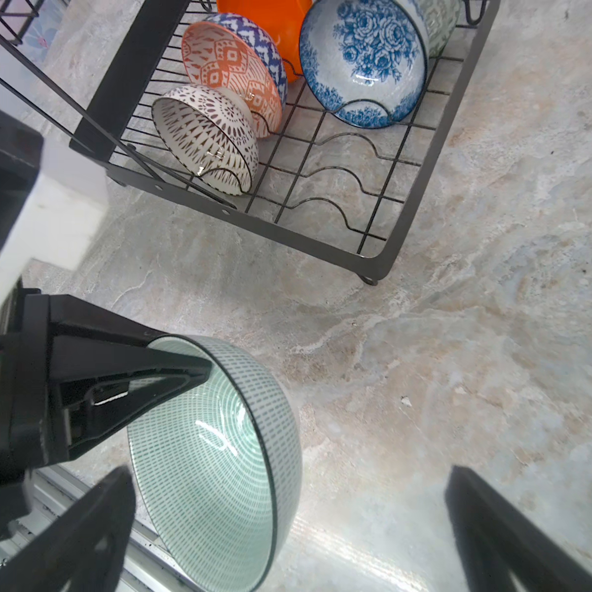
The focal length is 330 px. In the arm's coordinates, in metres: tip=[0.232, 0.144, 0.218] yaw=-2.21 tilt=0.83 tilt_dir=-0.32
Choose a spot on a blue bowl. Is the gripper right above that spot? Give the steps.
Blue bowl: pixel (364, 40)
Where the gripper would land: (368, 433)
Error right in the picture ≈ 0.027 m
Error up in the picture ≈ 0.332 m
Picture right, in the arm's axes = (cos(yaw), sin(yaw)) = (cos(-2.21), sin(-2.21)) = (-0.597, -0.803)
Picture up, in the arm's axes = (-sin(yaw), cos(yaw)) = (0.803, -0.597)
Move = error right × picture right + error up × picture up = 0.027 × (-0.597, -0.803) + 0.332 × (0.803, -0.597) = (0.250, -0.220) m
Goal = tip + move = (0.232, 0.144) + (0.250, -0.220) = (0.482, -0.076) m
Distance to move = √(0.250² + (-0.220)²) = 0.333 m
Lined up (within 0.02 m)? 0.333 ≥ 0.02, so no
